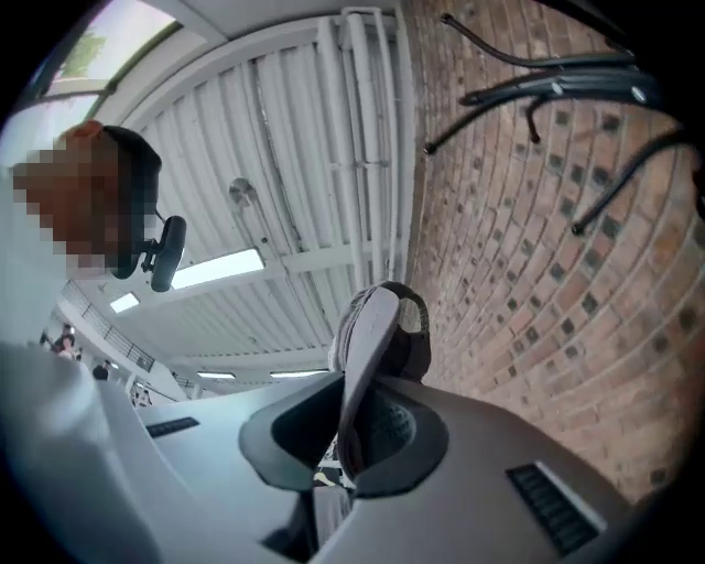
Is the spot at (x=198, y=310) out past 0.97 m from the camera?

Yes

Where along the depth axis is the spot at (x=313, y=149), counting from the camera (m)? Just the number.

1.129

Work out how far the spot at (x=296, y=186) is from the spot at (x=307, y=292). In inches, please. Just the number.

50.5

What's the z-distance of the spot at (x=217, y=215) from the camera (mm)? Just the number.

1373

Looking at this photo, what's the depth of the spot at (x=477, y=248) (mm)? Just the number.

586

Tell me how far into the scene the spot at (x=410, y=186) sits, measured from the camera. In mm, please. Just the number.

1063

